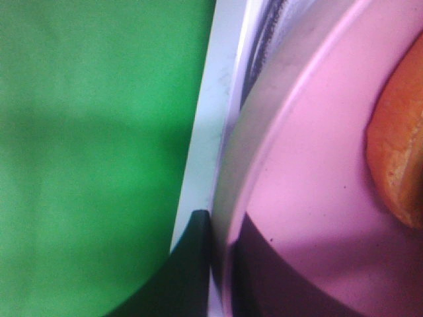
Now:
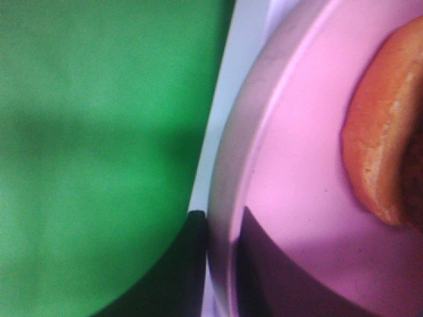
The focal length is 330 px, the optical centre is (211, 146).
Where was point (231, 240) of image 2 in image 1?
moved
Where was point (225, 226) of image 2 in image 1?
moved
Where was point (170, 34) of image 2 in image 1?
out of view
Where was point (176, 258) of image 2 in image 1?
on the gripper
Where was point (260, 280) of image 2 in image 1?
on the gripper
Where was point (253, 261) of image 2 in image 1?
on the gripper
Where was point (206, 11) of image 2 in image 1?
out of view
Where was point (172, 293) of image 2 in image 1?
on the gripper
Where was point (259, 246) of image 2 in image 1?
on the gripper
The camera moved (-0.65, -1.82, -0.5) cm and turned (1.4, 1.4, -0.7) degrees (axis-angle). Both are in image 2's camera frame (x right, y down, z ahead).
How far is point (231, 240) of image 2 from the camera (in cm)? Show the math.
Same point in image 1: it moved, so can't triangulate
Estimated depth ≈ 9.7 cm
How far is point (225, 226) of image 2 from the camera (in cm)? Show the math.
Same point in image 1: it moved, so can't triangulate
Estimated depth ≈ 9.7 cm
